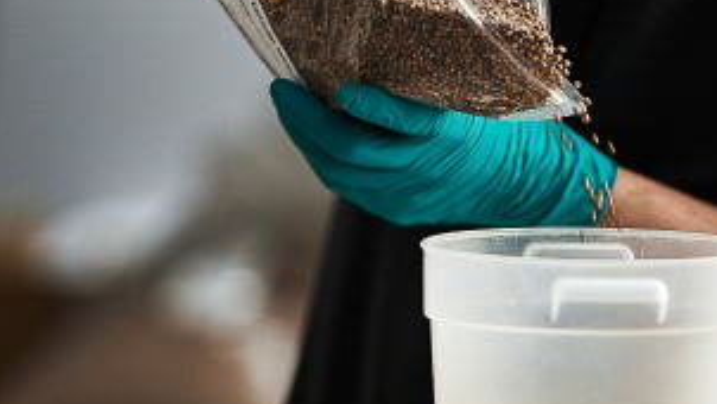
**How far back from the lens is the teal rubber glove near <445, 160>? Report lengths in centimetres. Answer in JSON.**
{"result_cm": 147.9}

